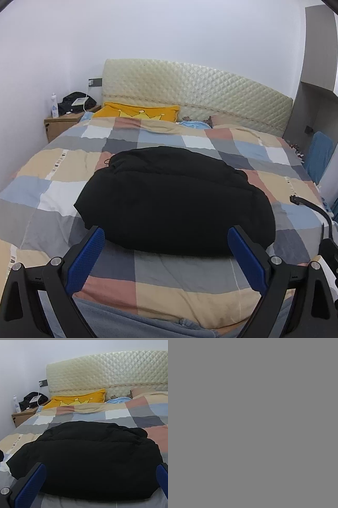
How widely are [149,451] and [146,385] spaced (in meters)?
1.06

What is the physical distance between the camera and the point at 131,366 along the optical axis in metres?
1.18

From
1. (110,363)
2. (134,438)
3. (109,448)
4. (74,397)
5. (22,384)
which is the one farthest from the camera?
(22,384)

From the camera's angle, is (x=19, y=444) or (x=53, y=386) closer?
(x=19, y=444)

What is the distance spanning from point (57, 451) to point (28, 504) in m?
0.32

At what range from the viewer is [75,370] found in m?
1.37

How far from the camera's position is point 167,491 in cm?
8.0

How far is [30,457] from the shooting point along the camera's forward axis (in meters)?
0.41

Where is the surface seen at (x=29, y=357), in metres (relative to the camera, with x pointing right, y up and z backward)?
(-0.807, 0.933, -1.571)

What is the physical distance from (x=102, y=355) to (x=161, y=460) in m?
1.23

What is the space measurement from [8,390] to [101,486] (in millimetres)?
1659

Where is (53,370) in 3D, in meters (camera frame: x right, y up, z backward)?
(-0.375, 0.643, -1.452)

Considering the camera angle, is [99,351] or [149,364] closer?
[149,364]

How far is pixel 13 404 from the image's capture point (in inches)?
61.77

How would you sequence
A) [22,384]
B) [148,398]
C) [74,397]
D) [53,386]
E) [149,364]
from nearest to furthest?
[148,398]
[149,364]
[74,397]
[53,386]
[22,384]

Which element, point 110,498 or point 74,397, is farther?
point 74,397

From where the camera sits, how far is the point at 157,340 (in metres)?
1.03

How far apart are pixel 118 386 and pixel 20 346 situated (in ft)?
5.09

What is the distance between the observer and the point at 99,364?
1.28 metres

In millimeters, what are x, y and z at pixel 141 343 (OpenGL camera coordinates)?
(587, 881, -1108)

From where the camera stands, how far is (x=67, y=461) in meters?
0.37

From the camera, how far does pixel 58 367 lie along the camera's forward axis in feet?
4.68

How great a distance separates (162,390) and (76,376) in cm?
94.3
